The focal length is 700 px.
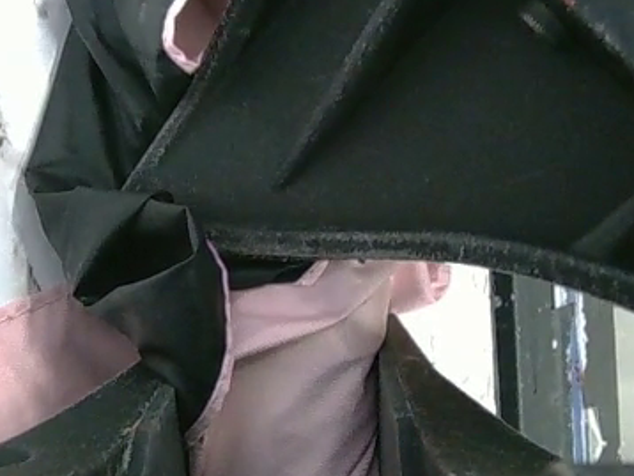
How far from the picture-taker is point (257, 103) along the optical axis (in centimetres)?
10.7

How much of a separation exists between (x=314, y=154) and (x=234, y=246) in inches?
0.78

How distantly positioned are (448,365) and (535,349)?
0.266 ft

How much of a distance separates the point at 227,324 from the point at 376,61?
44 millimetres

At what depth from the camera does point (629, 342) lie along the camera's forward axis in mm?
408

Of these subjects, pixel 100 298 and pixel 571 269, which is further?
pixel 100 298

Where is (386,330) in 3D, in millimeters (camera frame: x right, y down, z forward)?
(13, 17, 128)

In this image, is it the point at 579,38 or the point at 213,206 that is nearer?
the point at 579,38

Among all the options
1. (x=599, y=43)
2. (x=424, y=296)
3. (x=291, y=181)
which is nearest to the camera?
(x=599, y=43)

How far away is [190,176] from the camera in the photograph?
114 mm

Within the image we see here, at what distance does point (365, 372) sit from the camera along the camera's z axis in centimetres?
11.5

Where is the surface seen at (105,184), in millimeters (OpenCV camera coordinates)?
(-40, -10, 131)

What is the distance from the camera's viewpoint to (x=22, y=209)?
4.83 inches

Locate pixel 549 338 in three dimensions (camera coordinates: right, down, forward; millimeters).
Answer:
(107, 46, 317)

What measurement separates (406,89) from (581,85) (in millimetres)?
23

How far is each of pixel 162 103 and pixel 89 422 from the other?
5.6 centimetres

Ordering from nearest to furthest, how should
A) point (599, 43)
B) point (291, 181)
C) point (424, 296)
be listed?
point (599, 43), point (291, 181), point (424, 296)

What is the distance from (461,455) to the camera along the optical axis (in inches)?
2.91

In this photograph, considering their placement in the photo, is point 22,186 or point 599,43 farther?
point 22,186

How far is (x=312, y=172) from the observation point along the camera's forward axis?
102mm

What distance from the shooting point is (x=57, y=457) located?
74 mm

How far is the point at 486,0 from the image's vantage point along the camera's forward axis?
0.09 m

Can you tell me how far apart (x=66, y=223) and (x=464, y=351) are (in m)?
0.17
